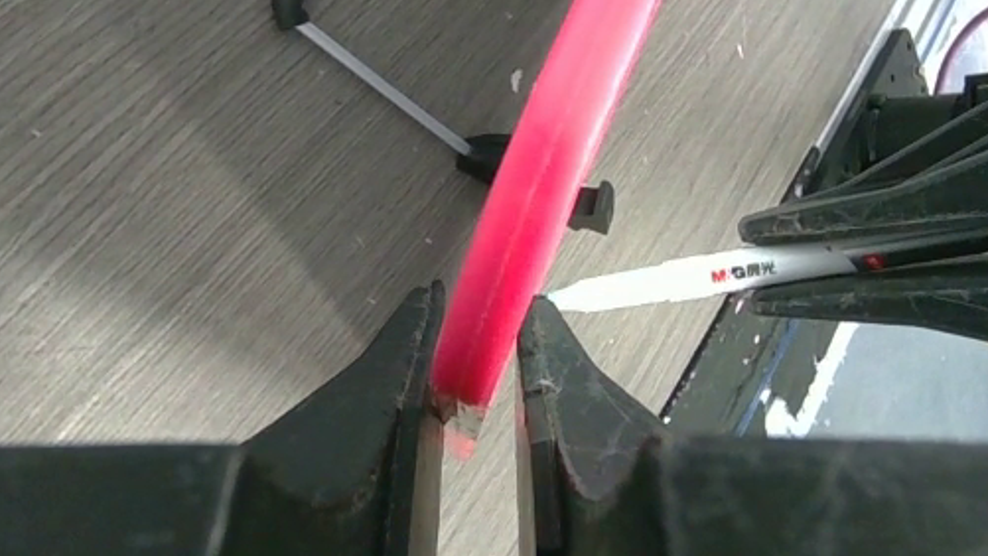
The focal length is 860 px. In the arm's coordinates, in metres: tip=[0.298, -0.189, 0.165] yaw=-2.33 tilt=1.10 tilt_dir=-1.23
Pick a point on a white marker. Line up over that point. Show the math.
White marker: at (712, 275)
Going straight down, the gripper lands at: (152, 283)
Offset right in the image ≈ 0.077 m
Offset up in the image ≈ 0.003 m
Image right, in the arm's axes = (cos(yaw), sin(yaw)) = (cos(-2.33), sin(-2.33)) = (-0.688, -0.725)
Image up, in the arm's axes = (-sin(yaw), cos(yaw)) = (0.725, -0.688)
Move = offset right × image right + offset up × image up = 0.077 × (-0.688, -0.725) + 0.003 × (0.725, -0.688) = (-0.051, -0.058) m
Goal = tip + move = (0.298, -0.189) + (-0.051, -0.058) = (0.247, -0.247) m
Length of the move = √((-0.051)² + (-0.058)²) = 0.077 m
Lined up before the move (within 0.02 m)? 0.077 ≥ 0.02, so no
